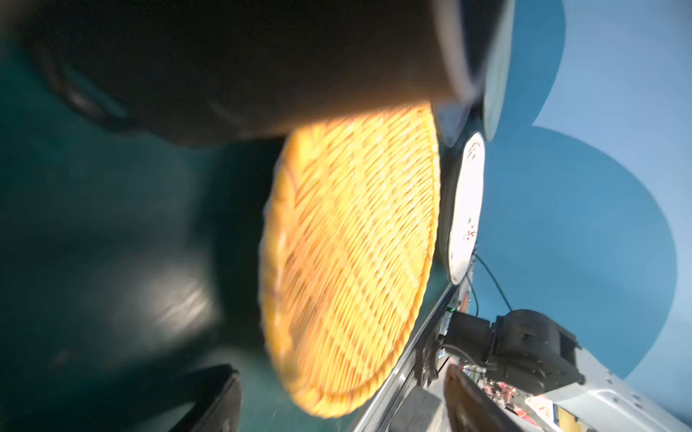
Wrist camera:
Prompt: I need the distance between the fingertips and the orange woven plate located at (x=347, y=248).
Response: ~5.9 centimeters

